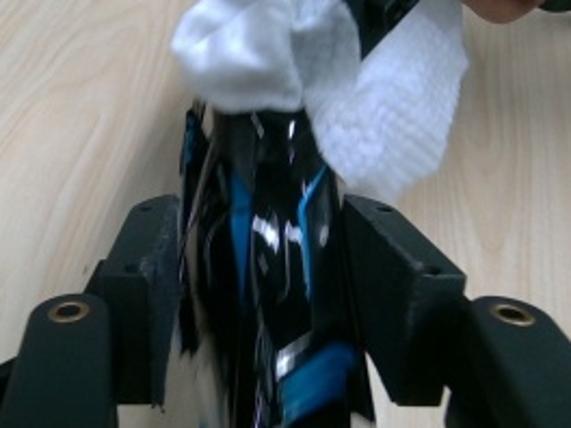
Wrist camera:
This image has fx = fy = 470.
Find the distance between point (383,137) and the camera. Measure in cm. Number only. 11.5
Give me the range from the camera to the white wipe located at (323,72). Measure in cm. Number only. 9.2
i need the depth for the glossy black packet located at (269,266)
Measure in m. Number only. 0.078
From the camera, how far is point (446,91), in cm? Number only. 13.3
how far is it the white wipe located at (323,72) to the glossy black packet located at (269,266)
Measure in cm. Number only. 4.0
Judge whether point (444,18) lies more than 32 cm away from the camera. No.
